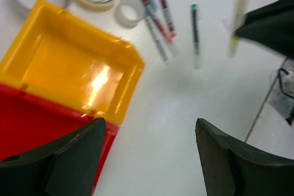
The remaining forward travel before the fingers are even with the red bin at column 20, row 128 is seven centimetres.
Measured sideways from the fingers, the position of the red bin at column 20, row 128 is twenty centimetres to the left.
